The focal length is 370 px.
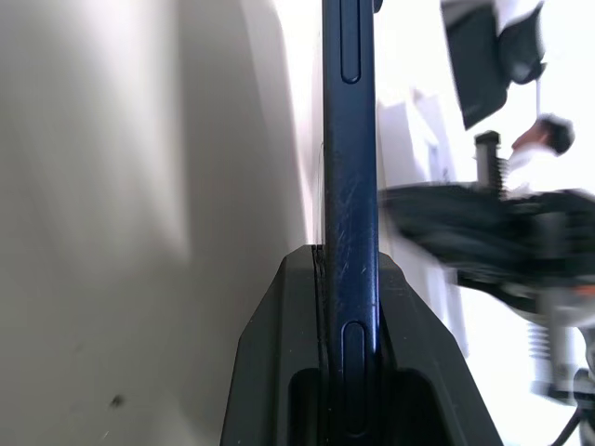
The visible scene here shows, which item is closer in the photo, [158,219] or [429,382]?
[429,382]

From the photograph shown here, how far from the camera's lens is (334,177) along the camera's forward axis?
65 mm

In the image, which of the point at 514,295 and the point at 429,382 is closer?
the point at 429,382

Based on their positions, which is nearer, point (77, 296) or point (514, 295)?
point (77, 296)

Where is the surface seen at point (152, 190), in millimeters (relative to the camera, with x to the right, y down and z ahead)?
(-36, -9, 90)

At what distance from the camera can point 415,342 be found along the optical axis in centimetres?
6.2

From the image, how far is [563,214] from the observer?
0.140m

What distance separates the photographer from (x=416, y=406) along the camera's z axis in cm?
5.7

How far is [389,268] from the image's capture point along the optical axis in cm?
7.9

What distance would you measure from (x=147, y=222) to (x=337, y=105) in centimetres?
5.2

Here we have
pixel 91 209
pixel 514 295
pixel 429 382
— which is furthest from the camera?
pixel 514 295

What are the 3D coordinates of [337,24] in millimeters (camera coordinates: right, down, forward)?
(8, -39, 70)

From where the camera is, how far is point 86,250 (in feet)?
0.248

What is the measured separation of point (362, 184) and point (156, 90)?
6.6cm

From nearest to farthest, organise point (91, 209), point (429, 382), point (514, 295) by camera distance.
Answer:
point (429, 382) < point (91, 209) < point (514, 295)

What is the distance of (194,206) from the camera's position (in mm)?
99

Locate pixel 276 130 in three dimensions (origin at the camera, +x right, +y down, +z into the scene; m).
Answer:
(-0.009, -0.038, 0.148)

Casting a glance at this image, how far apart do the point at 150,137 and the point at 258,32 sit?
8.6cm

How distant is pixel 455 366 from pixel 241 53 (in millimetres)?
127

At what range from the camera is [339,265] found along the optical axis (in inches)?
2.44

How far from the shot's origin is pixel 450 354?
62 mm

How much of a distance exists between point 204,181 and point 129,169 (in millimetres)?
22
